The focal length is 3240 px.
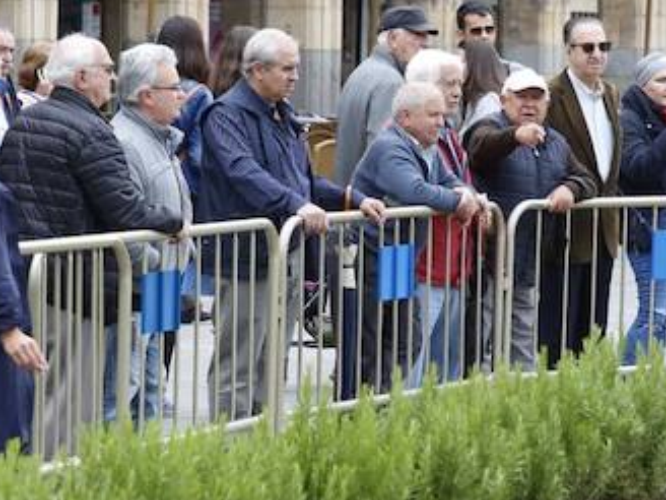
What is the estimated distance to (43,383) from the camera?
28.7 ft

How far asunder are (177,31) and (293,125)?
3.76m

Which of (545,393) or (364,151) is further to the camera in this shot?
(364,151)

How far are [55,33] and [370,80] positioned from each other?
18.6 m

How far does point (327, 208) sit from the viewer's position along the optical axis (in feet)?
39.8

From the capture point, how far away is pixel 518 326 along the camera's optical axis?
1171 cm

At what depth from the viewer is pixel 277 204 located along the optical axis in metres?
10.8

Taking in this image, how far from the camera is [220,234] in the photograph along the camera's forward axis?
1000 cm

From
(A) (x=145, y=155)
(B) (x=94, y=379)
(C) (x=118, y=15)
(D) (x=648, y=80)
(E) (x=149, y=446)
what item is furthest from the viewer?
(C) (x=118, y=15)

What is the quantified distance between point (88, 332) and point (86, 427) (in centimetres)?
126

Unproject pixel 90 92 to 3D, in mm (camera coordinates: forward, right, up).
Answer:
(10198, -763, 495)

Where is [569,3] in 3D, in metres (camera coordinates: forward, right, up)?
(40.00, 2.92, 3.04)

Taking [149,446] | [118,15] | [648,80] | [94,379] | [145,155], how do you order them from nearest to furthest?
[149,446] < [94,379] < [145,155] < [648,80] < [118,15]

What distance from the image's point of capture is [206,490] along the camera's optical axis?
23.4ft

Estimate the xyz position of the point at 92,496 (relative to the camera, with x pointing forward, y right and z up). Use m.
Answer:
(6.78, -0.50, -0.52)

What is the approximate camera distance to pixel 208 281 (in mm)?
10431

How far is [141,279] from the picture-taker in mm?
9657

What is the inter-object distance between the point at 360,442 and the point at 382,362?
10.1ft

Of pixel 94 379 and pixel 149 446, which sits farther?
pixel 94 379

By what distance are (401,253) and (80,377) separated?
1.94 m

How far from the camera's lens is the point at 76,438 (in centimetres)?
908

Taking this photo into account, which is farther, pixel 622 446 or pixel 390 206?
pixel 390 206

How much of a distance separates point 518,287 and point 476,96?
1895mm
